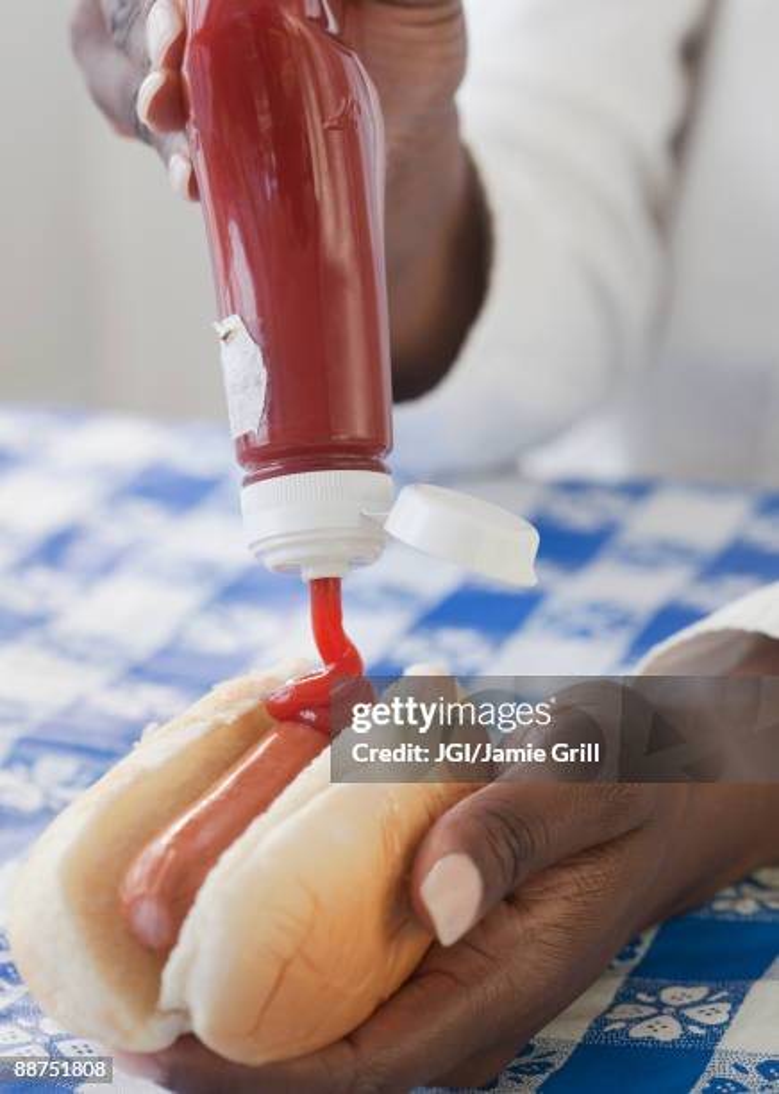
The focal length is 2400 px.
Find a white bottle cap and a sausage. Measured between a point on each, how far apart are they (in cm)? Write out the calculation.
White bottle cap: at (370, 513), depth: about 60.4 cm
Sausage: at (209, 833), depth: about 57.8 cm
Difference across the image: about 8.7 cm
Depth difference = 60.4 - 57.8 = 2.6 cm
Total distance = sqrt(difference across the image^2 + depth difference^2) = sqrt(8.7^2 + 2.6^2) = 9.1 cm
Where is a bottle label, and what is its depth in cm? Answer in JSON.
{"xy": [242, 376], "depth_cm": 61.4}
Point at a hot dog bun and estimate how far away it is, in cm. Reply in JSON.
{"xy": [249, 910], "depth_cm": 55.8}
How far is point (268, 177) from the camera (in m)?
0.61
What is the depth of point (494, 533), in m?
0.59
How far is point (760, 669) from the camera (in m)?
0.74
